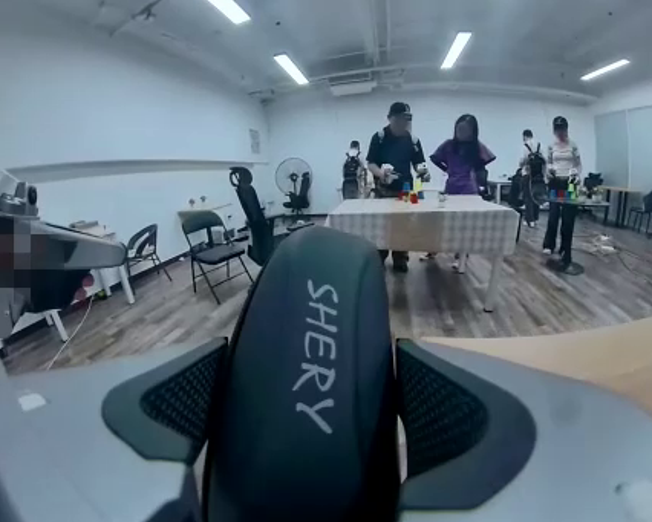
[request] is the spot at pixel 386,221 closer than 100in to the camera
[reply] yes
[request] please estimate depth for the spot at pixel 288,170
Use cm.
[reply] Maybe 472.6cm.
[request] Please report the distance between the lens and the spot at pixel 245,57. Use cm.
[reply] Looks like 293.0cm.
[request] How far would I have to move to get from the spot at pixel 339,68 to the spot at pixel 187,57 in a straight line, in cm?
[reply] I'd say 293.8cm.
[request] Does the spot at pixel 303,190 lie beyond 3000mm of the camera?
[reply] yes
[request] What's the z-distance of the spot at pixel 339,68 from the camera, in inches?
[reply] 148.3in or so.
